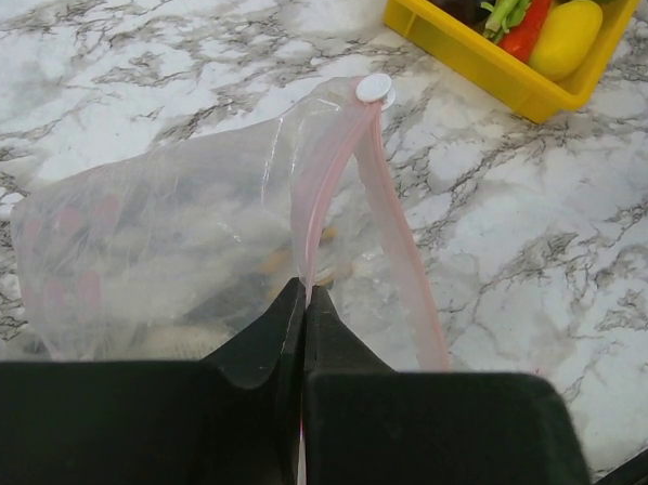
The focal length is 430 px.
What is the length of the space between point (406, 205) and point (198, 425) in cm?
40.9

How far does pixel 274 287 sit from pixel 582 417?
31.5 centimetres

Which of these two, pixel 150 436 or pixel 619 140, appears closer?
pixel 150 436

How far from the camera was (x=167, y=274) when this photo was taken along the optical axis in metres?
0.37

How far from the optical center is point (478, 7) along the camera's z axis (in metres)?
0.46

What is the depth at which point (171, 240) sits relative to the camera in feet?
1.25

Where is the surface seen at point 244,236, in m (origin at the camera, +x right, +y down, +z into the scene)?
(-0.073, -0.005, 0.389)

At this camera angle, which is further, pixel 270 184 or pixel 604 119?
pixel 604 119

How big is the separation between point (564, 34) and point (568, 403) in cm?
39.0

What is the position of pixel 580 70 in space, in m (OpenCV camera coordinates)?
(0.287, -0.192, 0.470)

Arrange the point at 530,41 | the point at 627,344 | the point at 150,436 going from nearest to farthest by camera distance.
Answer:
the point at 150,436 < the point at 627,344 < the point at 530,41

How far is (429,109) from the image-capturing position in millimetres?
469

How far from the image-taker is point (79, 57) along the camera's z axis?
42.5 cm

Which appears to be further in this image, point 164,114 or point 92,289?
point 164,114

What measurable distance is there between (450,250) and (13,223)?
0.40 m

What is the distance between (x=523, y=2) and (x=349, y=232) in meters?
0.34

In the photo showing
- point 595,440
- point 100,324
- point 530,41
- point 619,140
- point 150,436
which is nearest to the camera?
point 150,436

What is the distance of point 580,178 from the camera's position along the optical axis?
1.553ft

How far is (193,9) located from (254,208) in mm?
245

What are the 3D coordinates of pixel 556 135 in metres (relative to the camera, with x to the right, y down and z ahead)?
(0.268, -0.123, 0.485)

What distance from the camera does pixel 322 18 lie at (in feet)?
1.58

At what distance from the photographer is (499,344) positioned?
404 mm

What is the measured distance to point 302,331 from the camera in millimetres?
102
